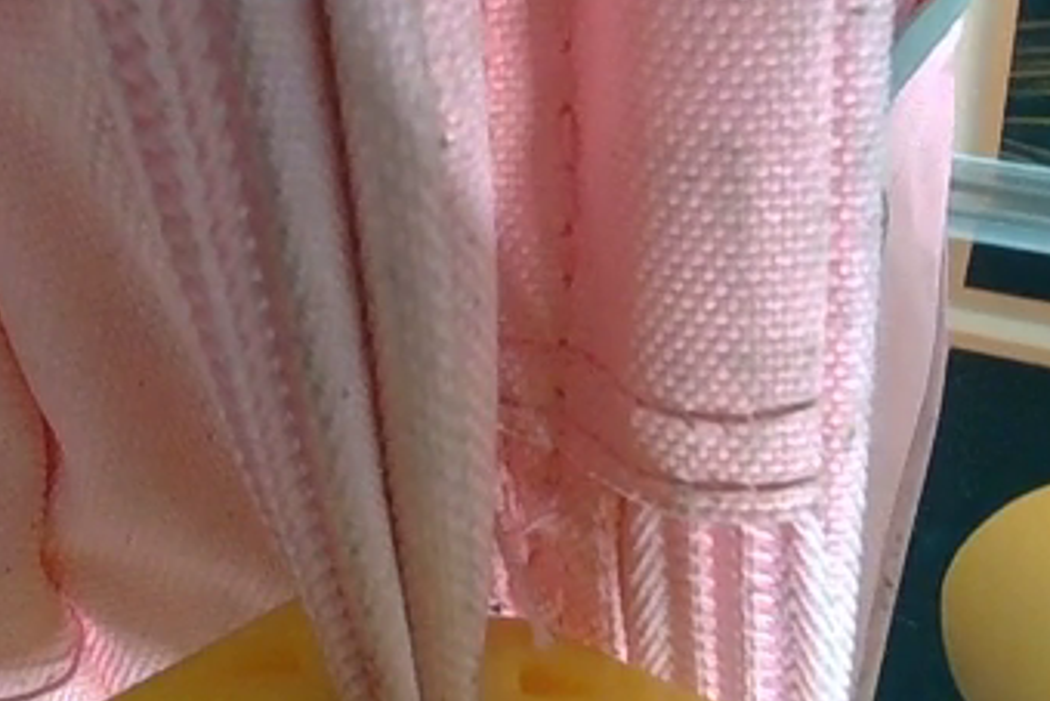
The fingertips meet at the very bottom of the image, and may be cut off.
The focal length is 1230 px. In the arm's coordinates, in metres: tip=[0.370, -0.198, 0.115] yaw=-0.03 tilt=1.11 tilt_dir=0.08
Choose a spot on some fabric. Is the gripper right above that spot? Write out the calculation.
Fabric: at (152, 38)
Spot straight below the gripper: (34, 540)
Gap right in the picture: about -0.023 m, ignoring height (the point only appears right of the landing spot because of the viewpoint)
Gap up in the picture: about 0.053 m
Picture right, in the arm's axes = (cos(yaw), sin(yaw)) = (cos(-0.03), sin(-0.03)) = (1.000, -0.030)
Picture up, in the arm's axes = (-sin(yaw), cos(yaw)) = (0.030, 1.000)
Move = gap right * picture right + gap up * picture up = -0.023 * (1.000, -0.030) + 0.053 * (0.030, 1.000) = (-0.021, 0.054) m
Target = tip + move = (0.370, -0.198) + (-0.021, 0.054) = (0.349, -0.144) m
Length of the move = sqrt((-0.021)^2 + 0.054^2) = 0.058 m
Lined up (within 0.02 m)? 0.058 >= 0.02, so no
